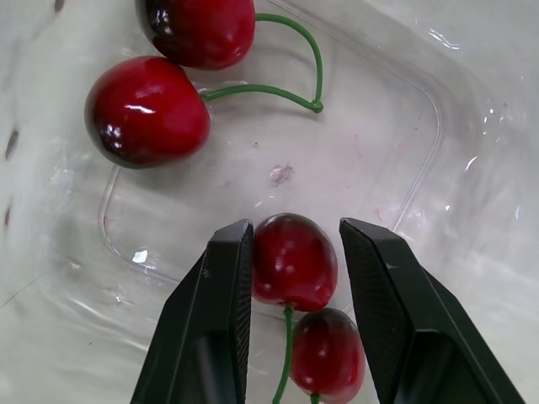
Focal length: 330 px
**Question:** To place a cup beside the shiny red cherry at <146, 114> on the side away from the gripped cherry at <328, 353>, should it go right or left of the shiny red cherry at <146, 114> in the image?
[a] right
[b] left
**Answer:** [b]

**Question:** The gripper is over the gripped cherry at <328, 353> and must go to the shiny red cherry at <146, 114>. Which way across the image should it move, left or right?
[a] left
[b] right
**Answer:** [a]

